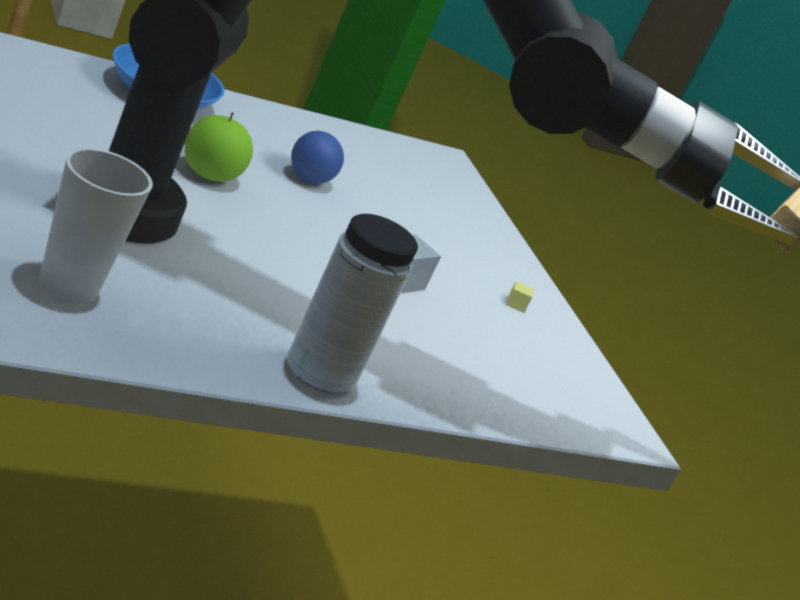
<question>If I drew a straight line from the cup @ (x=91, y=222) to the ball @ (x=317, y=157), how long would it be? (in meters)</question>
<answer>~0.44 metres</answer>
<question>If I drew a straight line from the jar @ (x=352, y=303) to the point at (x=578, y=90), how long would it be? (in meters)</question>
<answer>~0.25 metres</answer>
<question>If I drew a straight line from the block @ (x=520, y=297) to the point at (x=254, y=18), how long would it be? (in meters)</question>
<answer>~2.69 metres</answer>
